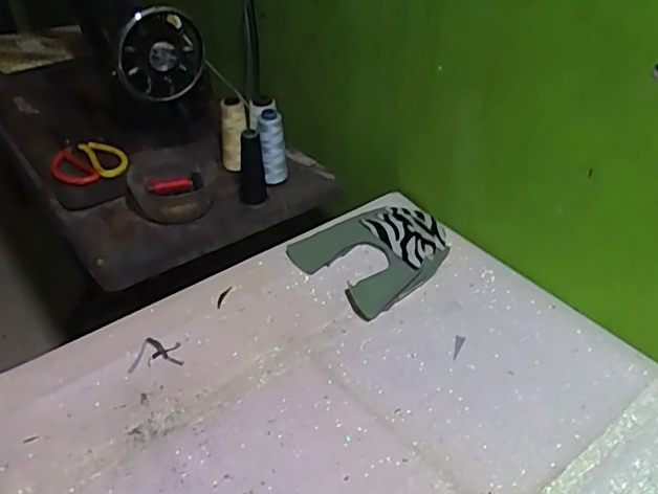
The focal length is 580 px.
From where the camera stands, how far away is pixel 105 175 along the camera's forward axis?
2.841 feet

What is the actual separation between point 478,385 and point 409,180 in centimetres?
34.0

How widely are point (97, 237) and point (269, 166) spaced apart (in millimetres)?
261

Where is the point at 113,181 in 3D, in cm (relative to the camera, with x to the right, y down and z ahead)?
(-31.7, -9.7, 86.2)

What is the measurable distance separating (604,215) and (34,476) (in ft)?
2.000

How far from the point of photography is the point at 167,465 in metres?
0.535

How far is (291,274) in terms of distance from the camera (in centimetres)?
72.6

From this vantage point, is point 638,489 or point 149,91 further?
point 149,91

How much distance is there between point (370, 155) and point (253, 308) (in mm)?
334

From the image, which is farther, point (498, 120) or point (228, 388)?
point (498, 120)

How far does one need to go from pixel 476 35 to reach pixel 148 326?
0.497 meters

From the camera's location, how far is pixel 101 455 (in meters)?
0.544

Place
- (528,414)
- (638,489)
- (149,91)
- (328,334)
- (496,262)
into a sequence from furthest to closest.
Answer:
(149,91) > (496,262) > (328,334) > (528,414) > (638,489)

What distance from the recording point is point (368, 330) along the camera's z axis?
665 millimetres

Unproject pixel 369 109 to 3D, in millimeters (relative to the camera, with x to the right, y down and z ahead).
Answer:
(61, -210, 891)

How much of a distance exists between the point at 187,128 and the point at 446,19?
1.497 ft

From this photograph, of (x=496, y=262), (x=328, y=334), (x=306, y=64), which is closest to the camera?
(x=328, y=334)

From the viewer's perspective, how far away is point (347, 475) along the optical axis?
1.742 feet

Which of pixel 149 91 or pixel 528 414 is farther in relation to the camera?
pixel 149 91

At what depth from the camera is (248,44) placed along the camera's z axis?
3.406 feet

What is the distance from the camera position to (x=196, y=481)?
0.523m

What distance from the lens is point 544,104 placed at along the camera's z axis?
24.94 inches

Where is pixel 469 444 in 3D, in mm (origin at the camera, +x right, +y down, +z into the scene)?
(133, 187, 553)
